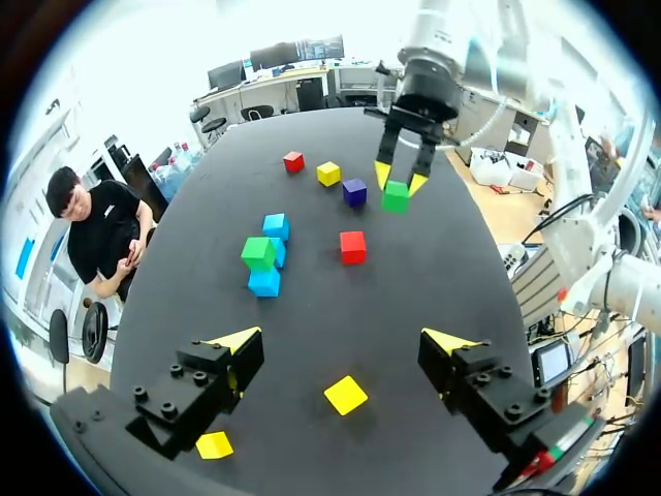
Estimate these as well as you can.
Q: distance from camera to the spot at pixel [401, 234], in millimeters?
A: Maybe 313 mm.
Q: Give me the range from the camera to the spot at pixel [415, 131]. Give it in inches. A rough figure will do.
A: It's 9 in away.
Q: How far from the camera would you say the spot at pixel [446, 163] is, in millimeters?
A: Estimated at 422 mm.
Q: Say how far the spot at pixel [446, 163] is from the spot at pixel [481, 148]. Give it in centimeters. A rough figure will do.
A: 171 cm or so.
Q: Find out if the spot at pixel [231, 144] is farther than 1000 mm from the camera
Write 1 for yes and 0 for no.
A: 0
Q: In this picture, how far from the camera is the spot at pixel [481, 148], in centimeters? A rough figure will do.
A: It's roughly 152 cm from the lens.
